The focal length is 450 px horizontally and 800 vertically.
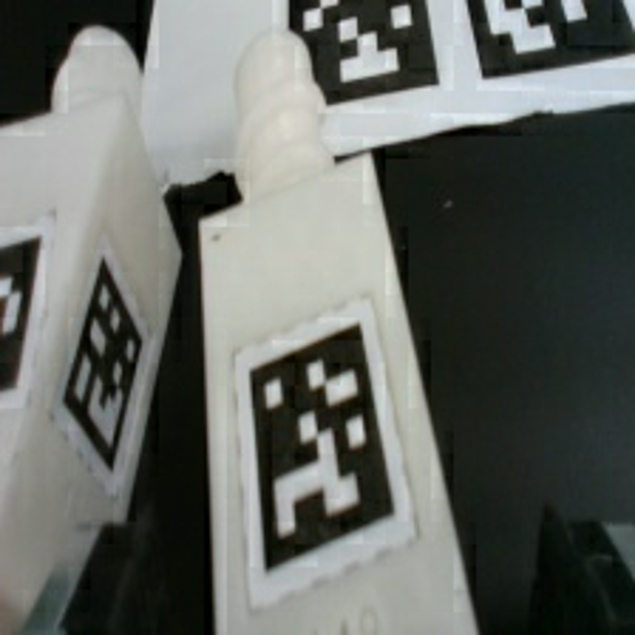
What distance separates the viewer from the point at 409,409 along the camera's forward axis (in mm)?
73

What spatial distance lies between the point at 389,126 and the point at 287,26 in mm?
47

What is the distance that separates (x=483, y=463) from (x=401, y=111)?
0.221 ft

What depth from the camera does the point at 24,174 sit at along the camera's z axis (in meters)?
0.099

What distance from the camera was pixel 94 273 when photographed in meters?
0.096

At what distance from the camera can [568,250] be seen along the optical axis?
0.117m

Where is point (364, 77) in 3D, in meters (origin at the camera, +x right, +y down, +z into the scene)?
(0.014, -0.043, 0.147)

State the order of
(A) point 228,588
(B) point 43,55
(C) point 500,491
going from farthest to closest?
(B) point 43,55, (C) point 500,491, (A) point 228,588

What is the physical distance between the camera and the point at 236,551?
69mm

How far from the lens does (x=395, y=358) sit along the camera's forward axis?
0.076 meters

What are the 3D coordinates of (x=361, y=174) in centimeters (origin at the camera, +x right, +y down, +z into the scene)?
(0.8, -1.6, 9.0)

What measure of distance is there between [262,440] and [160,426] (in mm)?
52

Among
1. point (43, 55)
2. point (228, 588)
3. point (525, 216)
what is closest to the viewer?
point (228, 588)

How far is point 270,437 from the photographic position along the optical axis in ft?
0.242

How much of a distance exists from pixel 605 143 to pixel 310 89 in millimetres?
86

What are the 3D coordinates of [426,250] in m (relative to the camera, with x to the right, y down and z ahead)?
(0.029, -0.009, 0.123)

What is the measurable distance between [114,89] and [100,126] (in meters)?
0.022

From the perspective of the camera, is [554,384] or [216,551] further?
[554,384]

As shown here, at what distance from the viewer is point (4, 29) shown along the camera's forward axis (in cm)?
18.1

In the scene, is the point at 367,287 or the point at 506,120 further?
the point at 506,120

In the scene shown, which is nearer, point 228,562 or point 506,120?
point 228,562

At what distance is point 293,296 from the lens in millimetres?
82

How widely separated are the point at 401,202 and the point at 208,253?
62 millimetres
